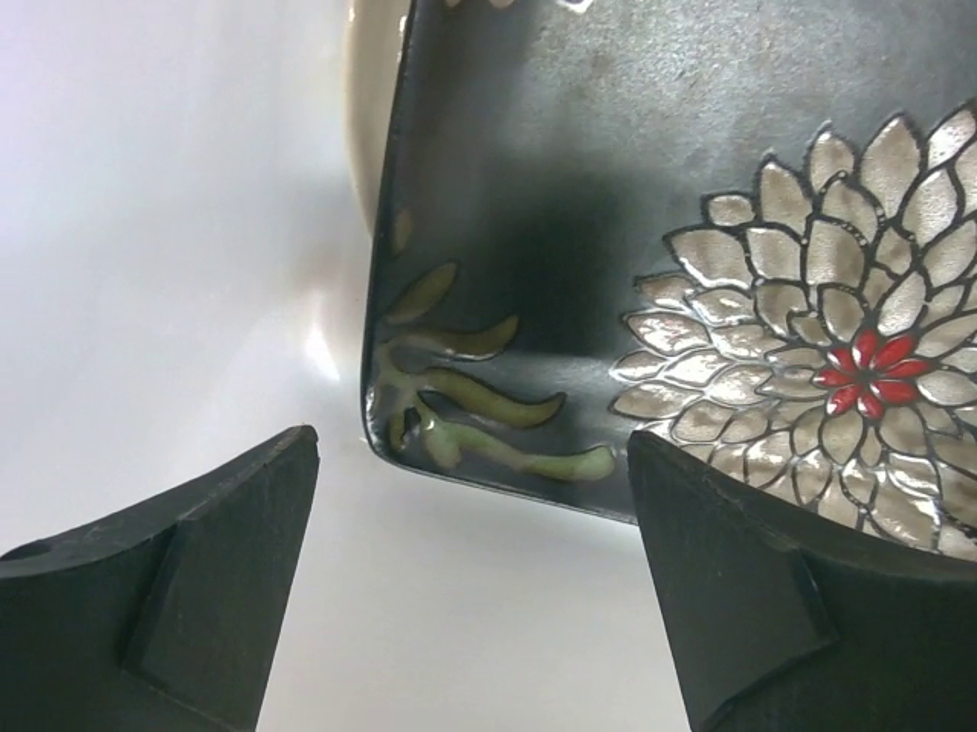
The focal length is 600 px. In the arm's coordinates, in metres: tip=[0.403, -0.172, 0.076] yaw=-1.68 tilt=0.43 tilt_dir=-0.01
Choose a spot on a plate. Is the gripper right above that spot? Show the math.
Plate: pixel (680, 220)
Where the gripper would land: (476, 396)
Offset right in the image: about 0.053 m
Offset up in the image: about 0.049 m
Image right, in the arm's axes = (cos(yaw), sin(yaw)) = (cos(-1.68), sin(-1.68)) = (-0.109, -0.994)
Image up, in the arm's axes = (-sin(yaw), cos(yaw)) = (0.994, -0.109)
Move = offset right * image right + offset up * image up = 0.053 * (-0.109, -0.994) + 0.049 * (0.994, -0.109) = (0.043, -0.058) m
Target = tip + move = (0.403, -0.172) + (0.043, -0.058) = (0.446, -0.230) m
Length of the move = sqrt(0.043^2 + (-0.058)^2) = 0.072 m
Lined up (within 0.02 m)? 0.072 >= 0.02, so no
